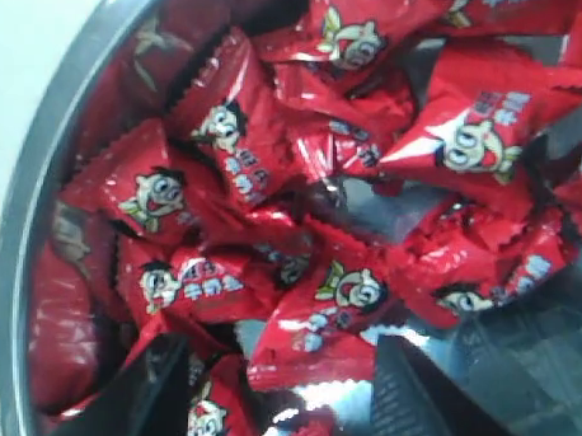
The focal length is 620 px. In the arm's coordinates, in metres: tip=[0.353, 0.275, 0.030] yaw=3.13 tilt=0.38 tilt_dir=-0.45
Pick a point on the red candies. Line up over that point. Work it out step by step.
Red candies: at (328, 313)
Where the gripper would land: (307, 347)
Gap right in the picture ≈ 0.004 m
Gap up in the picture ≈ 0.007 m
Picture right, in the arm's axes = (cos(yaw), sin(yaw)) = (cos(3.13), sin(3.13)) = (-1.000, 0.012)
Picture up, in the arm's axes = (-sin(yaw), cos(yaw)) = (-0.012, -1.000)
Move = gap right × picture right + gap up × picture up = 0.004 × (-1.000, 0.012) + 0.007 × (-0.012, -1.000) = (-0.004, -0.007) m
Goal = tip + move = (0.353, 0.275) + (-0.004, -0.007) = (0.349, 0.268) m
Distance to move = √((-0.004)² + (-0.007)²) = 0.008 m
Lined up to begin with (within 0.02 m)? 0.008 < 0.02, so yes
